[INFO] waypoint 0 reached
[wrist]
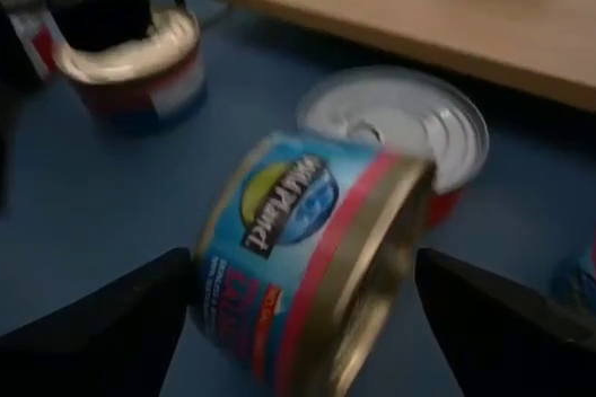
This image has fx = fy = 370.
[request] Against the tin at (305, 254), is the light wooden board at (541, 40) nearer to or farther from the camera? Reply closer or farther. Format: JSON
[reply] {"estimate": "farther"}
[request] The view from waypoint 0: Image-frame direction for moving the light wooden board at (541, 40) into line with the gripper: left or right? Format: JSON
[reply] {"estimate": "left"}
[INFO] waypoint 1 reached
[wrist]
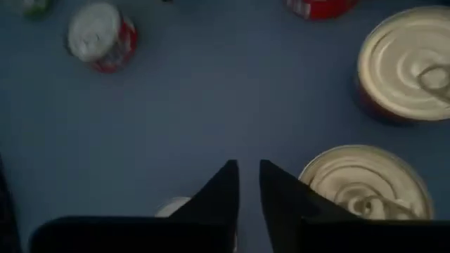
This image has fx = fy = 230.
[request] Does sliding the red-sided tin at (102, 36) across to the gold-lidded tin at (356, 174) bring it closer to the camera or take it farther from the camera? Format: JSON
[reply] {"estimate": "closer"}
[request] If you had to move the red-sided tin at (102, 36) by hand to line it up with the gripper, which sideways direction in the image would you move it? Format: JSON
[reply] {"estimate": "right"}
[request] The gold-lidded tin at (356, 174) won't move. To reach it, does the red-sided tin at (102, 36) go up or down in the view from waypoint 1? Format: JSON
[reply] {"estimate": "down"}
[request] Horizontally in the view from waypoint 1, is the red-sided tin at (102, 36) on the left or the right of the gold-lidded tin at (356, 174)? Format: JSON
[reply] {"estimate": "left"}
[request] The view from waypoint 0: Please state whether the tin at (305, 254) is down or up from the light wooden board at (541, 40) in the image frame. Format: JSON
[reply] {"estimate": "down"}
